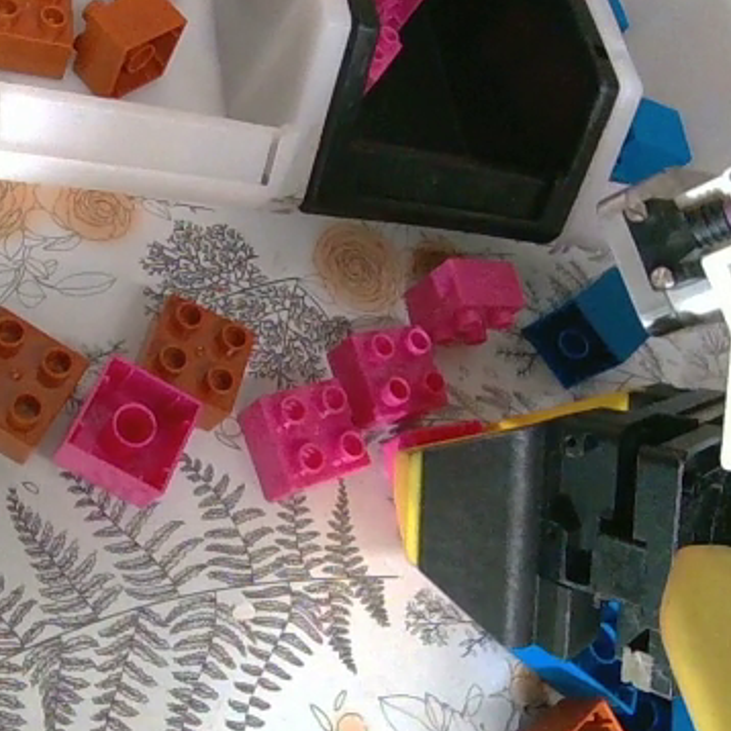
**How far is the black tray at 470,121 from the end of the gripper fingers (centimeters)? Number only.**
31.7

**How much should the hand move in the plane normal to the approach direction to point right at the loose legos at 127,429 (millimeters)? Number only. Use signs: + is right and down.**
(-38, 61)

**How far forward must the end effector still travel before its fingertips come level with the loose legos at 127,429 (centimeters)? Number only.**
12.2

